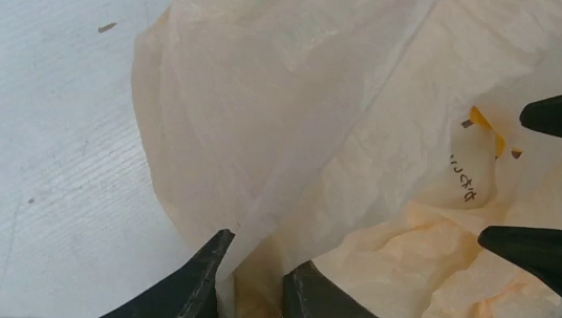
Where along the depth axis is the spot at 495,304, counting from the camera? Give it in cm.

29.7

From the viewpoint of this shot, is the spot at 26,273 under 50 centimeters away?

yes

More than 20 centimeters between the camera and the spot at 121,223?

yes

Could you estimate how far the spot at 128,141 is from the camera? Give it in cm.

30.2

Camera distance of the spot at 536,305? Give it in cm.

29.4

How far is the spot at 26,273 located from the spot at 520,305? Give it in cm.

32.4

